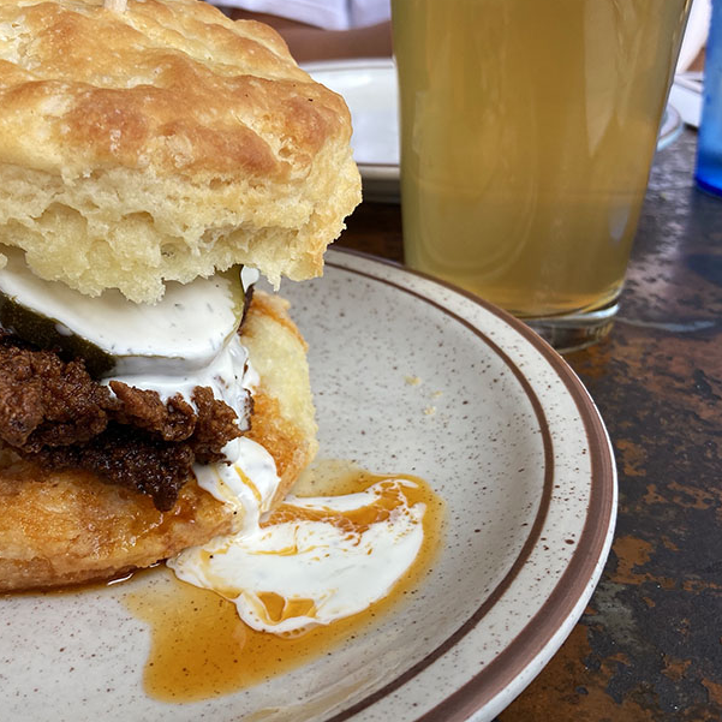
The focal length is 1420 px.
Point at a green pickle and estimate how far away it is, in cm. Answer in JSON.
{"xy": [77, 342], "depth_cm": 25.6}
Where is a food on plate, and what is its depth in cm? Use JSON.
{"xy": [61, 281], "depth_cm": 25.7}
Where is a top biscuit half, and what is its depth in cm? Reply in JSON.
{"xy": [66, 131], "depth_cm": 22.6}
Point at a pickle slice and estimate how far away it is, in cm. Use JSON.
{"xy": [120, 320], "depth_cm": 26.0}
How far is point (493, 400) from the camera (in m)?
0.284
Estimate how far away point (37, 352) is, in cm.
25.6
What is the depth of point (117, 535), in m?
0.255
